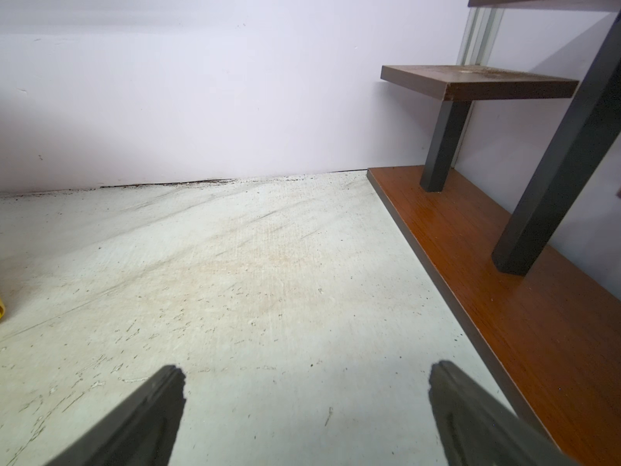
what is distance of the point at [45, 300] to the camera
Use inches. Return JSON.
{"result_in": 10.0}
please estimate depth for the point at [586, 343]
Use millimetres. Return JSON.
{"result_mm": 215}
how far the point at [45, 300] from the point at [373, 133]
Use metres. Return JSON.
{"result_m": 0.472}
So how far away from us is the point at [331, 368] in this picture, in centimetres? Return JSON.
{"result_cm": 21.1}
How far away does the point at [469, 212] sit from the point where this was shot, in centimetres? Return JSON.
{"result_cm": 35.7}
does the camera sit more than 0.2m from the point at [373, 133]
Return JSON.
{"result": true}
